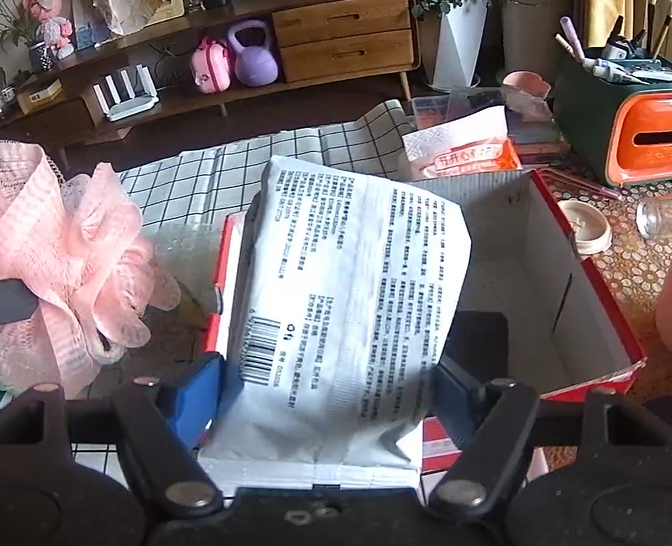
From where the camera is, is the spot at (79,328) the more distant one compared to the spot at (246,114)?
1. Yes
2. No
2. No
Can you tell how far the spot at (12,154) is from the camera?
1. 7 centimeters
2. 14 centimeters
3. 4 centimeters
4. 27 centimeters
2. 14 centimeters
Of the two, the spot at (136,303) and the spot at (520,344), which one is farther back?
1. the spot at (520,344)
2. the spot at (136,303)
1. the spot at (520,344)
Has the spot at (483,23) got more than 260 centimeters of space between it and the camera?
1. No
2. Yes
1. No
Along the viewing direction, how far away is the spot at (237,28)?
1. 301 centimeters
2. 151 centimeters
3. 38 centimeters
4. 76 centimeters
2. 151 centimeters
